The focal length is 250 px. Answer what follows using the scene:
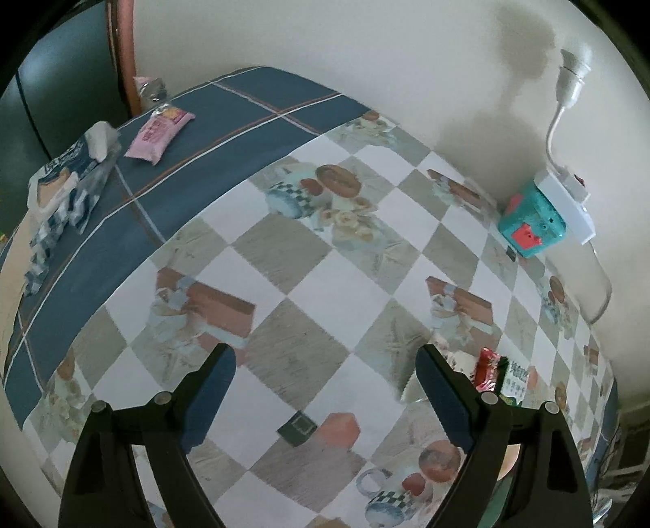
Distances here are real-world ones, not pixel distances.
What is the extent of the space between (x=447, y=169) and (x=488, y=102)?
129mm

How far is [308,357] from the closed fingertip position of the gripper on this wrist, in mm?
55

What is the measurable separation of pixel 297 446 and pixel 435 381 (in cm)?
11.9

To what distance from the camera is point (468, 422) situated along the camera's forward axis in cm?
6.0

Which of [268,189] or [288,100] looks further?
[288,100]

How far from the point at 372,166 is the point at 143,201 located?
263mm

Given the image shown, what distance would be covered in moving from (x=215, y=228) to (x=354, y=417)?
0.640 feet

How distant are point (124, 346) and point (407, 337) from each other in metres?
0.236

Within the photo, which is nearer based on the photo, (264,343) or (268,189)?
(264,343)

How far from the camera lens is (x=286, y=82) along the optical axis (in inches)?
13.55

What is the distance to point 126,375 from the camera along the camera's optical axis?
0.140 meters

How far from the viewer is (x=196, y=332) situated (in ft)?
0.554

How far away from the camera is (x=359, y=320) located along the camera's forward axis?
0.199 meters

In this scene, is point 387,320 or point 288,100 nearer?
point 387,320

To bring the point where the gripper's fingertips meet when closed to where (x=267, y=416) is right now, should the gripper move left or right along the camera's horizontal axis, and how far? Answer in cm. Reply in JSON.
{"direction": "left", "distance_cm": 4.0}

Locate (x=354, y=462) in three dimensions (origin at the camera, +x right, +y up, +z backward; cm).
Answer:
(2.3, -13.9, -15.2)

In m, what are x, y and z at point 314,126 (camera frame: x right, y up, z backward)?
(-0.013, 0.205, -0.292)

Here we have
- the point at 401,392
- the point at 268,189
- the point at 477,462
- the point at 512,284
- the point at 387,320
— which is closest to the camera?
the point at 477,462

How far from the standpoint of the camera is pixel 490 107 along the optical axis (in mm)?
226

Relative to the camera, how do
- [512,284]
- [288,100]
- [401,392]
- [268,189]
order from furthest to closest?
1. [288,100]
2. [512,284]
3. [268,189]
4. [401,392]

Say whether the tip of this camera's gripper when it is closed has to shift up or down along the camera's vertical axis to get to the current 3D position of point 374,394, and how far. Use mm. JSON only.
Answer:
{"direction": "down", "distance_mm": 55}

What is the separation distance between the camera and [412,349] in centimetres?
19.7

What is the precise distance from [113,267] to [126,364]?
90 millimetres

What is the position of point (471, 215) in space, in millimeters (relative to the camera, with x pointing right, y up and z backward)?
(196, 85, -285)

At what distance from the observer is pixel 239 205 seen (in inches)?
8.62

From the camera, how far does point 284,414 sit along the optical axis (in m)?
0.159

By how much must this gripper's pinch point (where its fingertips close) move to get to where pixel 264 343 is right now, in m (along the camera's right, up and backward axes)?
(-0.044, -0.012, -0.046)
